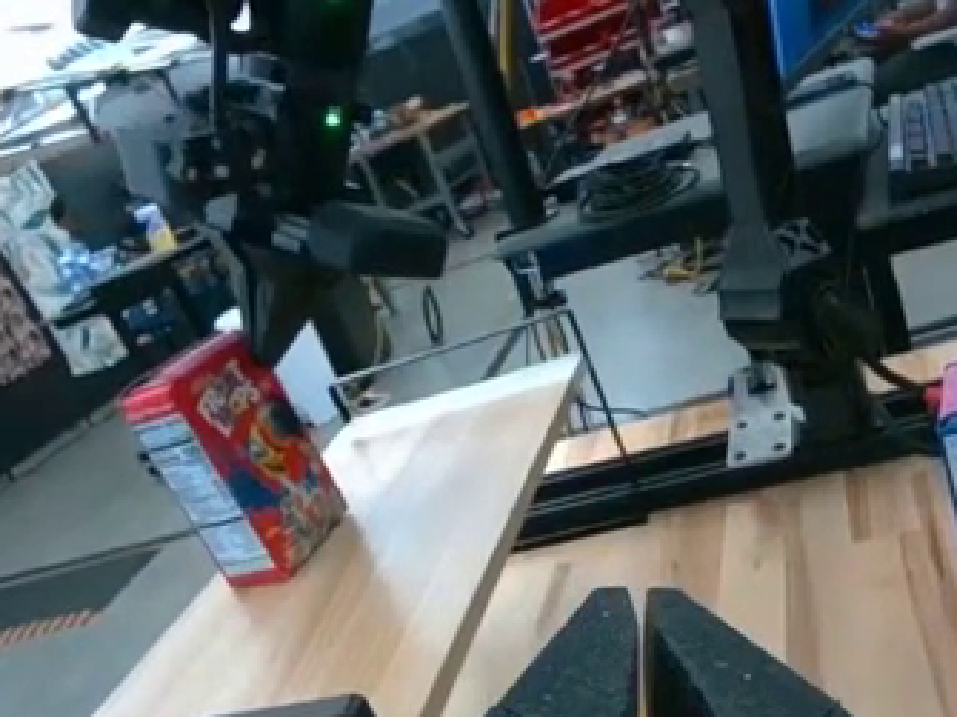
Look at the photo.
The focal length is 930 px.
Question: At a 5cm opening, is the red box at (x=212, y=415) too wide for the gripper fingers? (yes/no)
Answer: Yes

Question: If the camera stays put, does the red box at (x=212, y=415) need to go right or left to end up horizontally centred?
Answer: right

